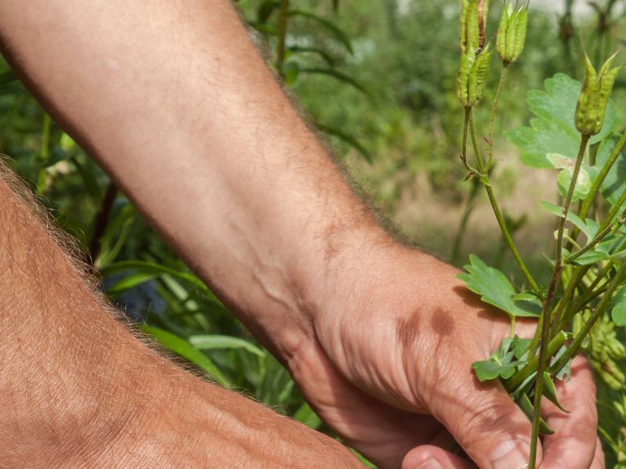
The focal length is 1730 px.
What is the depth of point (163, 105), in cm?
96.5
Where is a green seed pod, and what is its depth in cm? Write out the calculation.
Pixel: (594, 98)
Edges: (584, 136), (613, 53)
Apparent span = sqrt((613 - 584)^2 + (136 - 53)^2) = 88 px
Actual span ≈ 3.2 cm
Depth = focal length * actual span / apparent span = 1730 * 3.2 / 88 = 62.9 cm
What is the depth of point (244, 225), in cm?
96.2
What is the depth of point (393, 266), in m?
0.91
